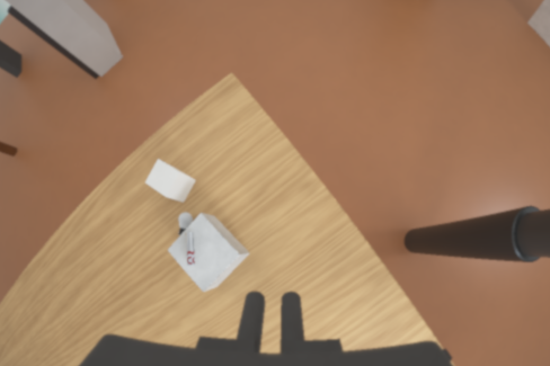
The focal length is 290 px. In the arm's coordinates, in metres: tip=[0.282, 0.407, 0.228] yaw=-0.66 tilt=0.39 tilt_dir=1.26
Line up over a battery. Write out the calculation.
Battery: at (189, 248)
Where the gripper would land: (306, 261)
Offset right in the picture ≈ -0.148 m
Offset up in the picture ≈ 0.017 m
Picture right, in the arm's axes = (cos(yaw), sin(yaw)) = (cos(-0.66), sin(-0.66)) = (0.790, -0.613)
Picture up, in the arm's axes = (-sin(yaw), cos(yaw)) = (0.613, 0.790)
Move = offset right · picture right + offset up · picture up = -0.148 · (0.790, -0.613) + 0.017 · (0.613, 0.790) = (-0.106, 0.104) m
Goal = tip + move = (0.282, 0.407) + (-0.106, 0.104) = (0.176, 0.511) m
Distance to move = √((-0.106)² + 0.104²) = 0.148 m
Lined up before moving (within 0.02 m)? 0.148 ≥ 0.02, so no
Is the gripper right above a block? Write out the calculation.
Block: at (170, 181)
Where the gripper would land: (306, 261)
Offset right in the picture ≈ -0.186 m
Offset up in the picture ≈ 0.109 m
Picture right, in the arm's axes = (cos(yaw), sin(yaw)) = (cos(-0.66), sin(-0.66)) = (0.790, -0.613)
Picture up, in the arm's axes = (-sin(yaw), cos(yaw)) = (0.613, 0.790)
Move = offset right · picture right + offset up · picture up = -0.186 · (0.790, -0.613) + 0.109 · (0.613, 0.790) = (-0.080, 0.200) m
Goal = tip + move = (0.282, 0.407) + (-0.080, 0.200) = (0.202, 0.607) m
Distance to move = √((-0.080)² + 0.200²) = 0.215 m
Lined up (within 0.02 m)? 0.215 ≥ 0.02, so no
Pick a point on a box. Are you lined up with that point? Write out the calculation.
Box: at (209, 251)
Where the gripper would land: (306, 261)
Offset right in the picture ≈ -0.124 m
Offset up in the picture ≈ 0.014 m
Picture right, in the arm's axes = (cos(yaw), sin(yaw)) = (cos(-0.66), sin(-0.66)) = (0.790, -0.613)
Picture up, in the arm's axes = (-sin(yaw), cos(yaw)) = (0.613, 0.790)
Move = offset right · picture right + offset up · picture up = -0.124 · (0.790, -0.613) + 0.014 · (0.613, 0.790) = (-0.089, 0.087) m
Goal = tip + move = (0.282, 0.407) + (-0.089, 0.087) = (0.193, 0.494) m
Distance to move = √((-0.089)² + 0.087²) = 0.124 m
Lined up (within 0.02 m)? 0.124 ≥ 0.02, so no
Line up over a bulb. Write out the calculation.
Bulb: at (184, 222)
Where the gripper would land: (306, 261)
Offset right in the picture ≈ -0.179 m
Offset up in the picture ≈ 0.055 m
Picture right, in the arm's axes = (cos(yaw), sin(yaw)) = (cos(-0.66), sin(-0.66)) = (0.790, -0.613)
Picture up, in the arm's axes = (-sin(yaw), cos(yaw)) = (0.613, 0.790)
Move = offset right · picture right + offset up · picture up = -0.179 · (0.790, -0.613) + 0.055 · (0.613, 0.790) = (-0.108, 0.153) m
Goal = tip + move = (0.282, 0.407) + (-0.108, 0.153) = (0.174, 0.560) m
Distance to move = √((-0.108)² + 0.153²) = 0.187 m
Lined up before moving (within 0.02 m)? 0.187 ≥ 0.02, so no
